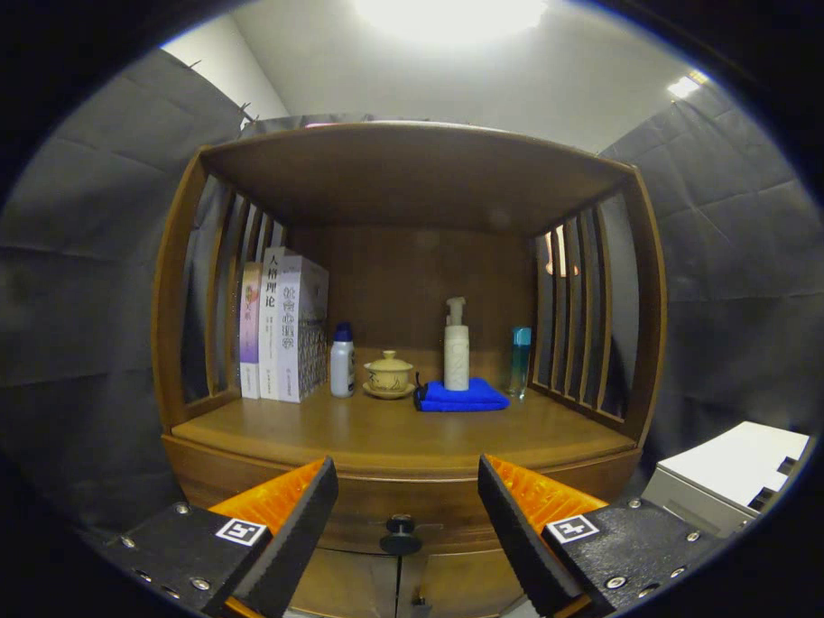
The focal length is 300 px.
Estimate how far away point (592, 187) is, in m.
0.286
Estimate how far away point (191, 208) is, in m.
0.244
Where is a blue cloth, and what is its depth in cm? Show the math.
Pixel: (438, 400)
Opposite edges: (416, 396), (500, 393)
Size in the image = sqrt((500 - 416)**2 + (396 - 393)**2) = 84 px
Physical size ~ 12.9 cm
Depth = focal length * physical size / size in the image = 300 * 12.9 / 84 = 46.1 cm
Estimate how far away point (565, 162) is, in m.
0.246
